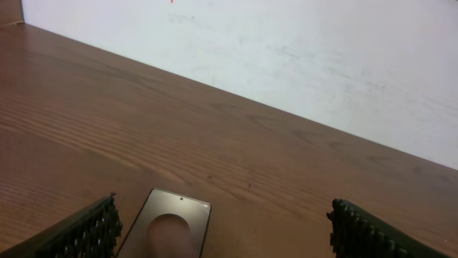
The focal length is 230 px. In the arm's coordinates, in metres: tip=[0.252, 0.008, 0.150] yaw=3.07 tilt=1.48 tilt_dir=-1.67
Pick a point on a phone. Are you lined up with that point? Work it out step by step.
Phone: pixel (166, 203)
Where the gripper would land if lowered vertically: below the picture
Offset right in the picture ~ -0.029 m
Offset up in the picture ~ 0.121 m
Picture right, in the arm's axes = (cos(yaw), sin(yaw)) = (cos(3.07), sin(3.07)) = (-0.997, 0.072)
Picture up, in the arm's axes = (-sin(yaw), cos(yaw)) = (-0.072, -0.997)
Move = offset right * picture right + offset up * picture up = -0.029 * (-0.997, 0.072) + 0.121 * (-0.072, -0.997) = (0.020, -0.123) m
Goal = tip + move = (0.252, 0.008) + (0.020, -0.123) = (0.272, -0.115) m
Length of the move = sqrt(0.020**2 + (-0.123)**2) = 0.125 m
Lined up (within 0.02 m)? 0.125 >= 0.02, so no
